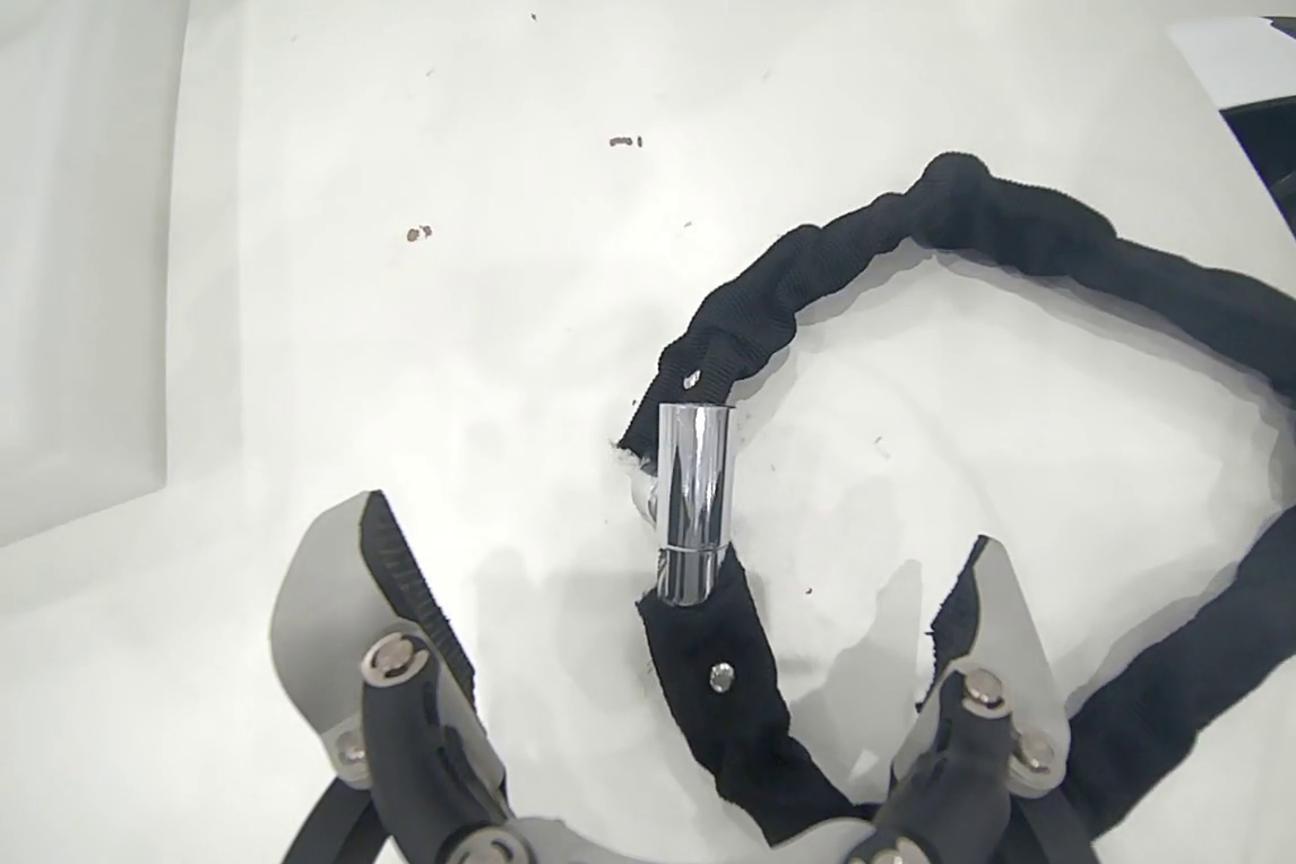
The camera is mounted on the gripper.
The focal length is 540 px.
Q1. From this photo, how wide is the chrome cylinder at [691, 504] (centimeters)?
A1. 1.8 cm

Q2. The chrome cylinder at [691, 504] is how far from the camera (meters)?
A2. 0.127 m

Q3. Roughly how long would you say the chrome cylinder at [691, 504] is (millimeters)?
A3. 48 mm

